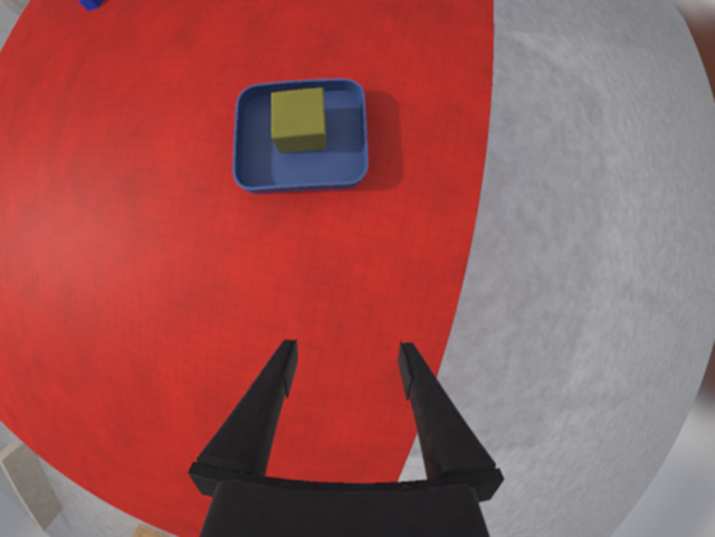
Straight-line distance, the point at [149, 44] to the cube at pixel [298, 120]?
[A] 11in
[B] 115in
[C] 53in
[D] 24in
A
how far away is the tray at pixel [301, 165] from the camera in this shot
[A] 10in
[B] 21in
A
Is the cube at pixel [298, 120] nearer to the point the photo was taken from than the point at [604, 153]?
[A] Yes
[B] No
A
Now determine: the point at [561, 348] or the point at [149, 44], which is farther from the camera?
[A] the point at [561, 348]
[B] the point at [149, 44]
A
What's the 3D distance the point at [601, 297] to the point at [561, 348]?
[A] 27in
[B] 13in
B
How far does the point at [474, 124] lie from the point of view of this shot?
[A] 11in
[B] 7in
A
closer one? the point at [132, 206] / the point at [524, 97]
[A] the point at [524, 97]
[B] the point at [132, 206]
B
